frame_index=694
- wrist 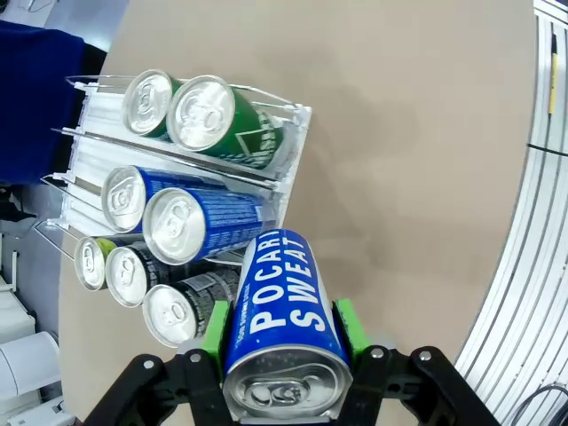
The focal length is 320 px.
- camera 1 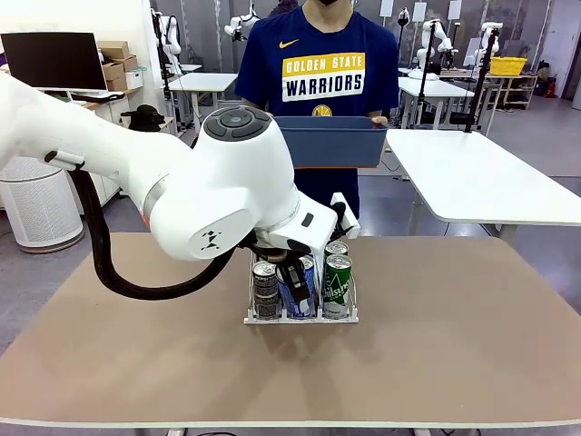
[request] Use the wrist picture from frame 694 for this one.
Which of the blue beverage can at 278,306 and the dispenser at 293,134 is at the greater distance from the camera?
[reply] dispenser
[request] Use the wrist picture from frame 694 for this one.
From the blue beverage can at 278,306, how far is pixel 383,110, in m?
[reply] 0.243
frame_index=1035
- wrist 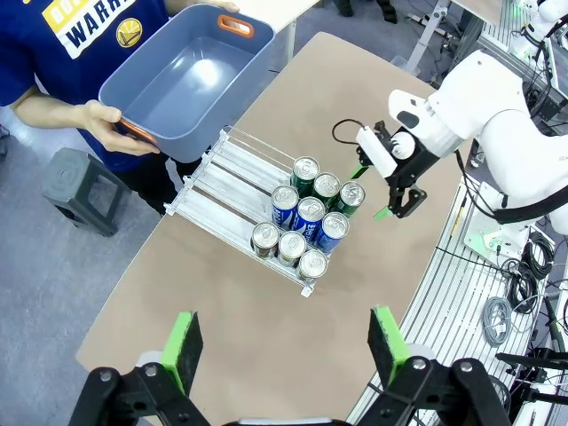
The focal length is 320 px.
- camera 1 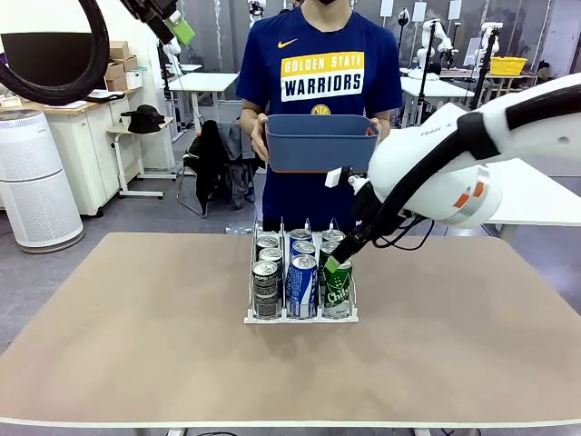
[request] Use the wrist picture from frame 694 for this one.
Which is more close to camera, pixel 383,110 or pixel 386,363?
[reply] pixel 386,363
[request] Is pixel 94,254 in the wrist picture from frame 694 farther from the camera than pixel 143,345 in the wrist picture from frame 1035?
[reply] no
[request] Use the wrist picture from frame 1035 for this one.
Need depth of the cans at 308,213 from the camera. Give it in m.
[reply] 0.546
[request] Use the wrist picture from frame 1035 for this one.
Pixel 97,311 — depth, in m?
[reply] 1.479
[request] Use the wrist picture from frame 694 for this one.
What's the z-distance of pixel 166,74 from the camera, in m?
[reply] 0.199
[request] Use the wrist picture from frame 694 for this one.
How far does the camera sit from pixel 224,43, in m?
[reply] 0.336
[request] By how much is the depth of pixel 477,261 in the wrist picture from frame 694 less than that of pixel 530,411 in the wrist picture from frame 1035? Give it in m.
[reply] 0.305
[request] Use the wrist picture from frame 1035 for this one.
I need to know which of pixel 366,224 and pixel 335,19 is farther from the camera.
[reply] pixel 335,19
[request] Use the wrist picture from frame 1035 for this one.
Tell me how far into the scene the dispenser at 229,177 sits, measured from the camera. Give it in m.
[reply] 0.742
